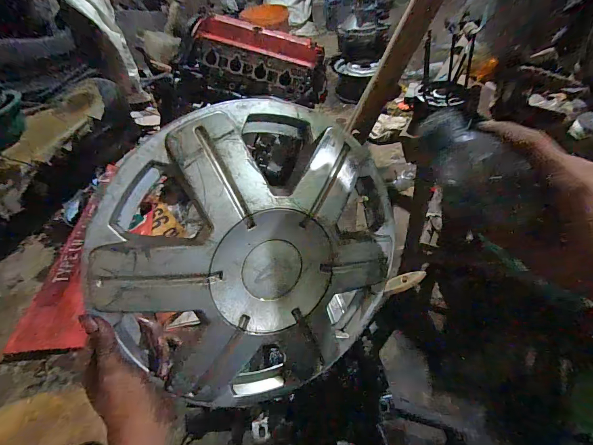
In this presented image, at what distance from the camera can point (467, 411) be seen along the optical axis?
0.715m

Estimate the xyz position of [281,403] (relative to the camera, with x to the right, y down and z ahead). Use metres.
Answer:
(-0.020, 0.238, 0.416)

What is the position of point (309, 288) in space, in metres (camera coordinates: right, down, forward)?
(0.015, 0.079, 0.379)

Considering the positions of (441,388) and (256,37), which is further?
(256,37)

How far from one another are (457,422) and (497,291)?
30.6cm

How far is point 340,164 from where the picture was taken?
36.5cm

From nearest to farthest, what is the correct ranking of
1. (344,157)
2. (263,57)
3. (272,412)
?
(344,157)
(272,412)
(263,57)

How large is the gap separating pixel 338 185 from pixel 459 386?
66.8 centimetres

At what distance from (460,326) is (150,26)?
2.137 m

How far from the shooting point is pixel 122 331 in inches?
12.58

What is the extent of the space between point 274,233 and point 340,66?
169.9 cm

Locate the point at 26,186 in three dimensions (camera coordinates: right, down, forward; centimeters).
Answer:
(-101.5, -13.6, 118.7)

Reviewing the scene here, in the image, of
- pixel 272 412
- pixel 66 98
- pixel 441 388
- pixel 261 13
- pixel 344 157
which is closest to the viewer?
pixel 344 157

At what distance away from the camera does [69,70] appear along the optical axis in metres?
1.396

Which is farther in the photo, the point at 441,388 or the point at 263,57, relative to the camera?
the point at 263,57

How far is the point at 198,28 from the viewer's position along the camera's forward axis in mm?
1085

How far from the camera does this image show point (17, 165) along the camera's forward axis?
1.165 meters

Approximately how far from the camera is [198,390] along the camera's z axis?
362mm

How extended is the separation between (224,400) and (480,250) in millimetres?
641

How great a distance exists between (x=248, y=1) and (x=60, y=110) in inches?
63.01

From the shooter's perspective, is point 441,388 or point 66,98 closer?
point 441,388

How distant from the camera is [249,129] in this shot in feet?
1.078

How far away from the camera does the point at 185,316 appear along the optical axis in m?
0.367
